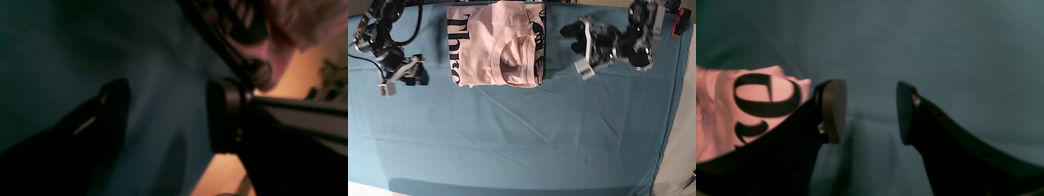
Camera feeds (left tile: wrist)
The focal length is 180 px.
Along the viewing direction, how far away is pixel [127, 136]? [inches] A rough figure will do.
4 in
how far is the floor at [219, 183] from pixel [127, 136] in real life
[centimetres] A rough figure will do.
10 cm
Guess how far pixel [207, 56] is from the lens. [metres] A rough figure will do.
0.13 m
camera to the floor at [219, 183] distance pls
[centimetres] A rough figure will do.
16 cm
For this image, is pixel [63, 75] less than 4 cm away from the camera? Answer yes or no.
no
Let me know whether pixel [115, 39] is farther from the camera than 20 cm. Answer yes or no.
no
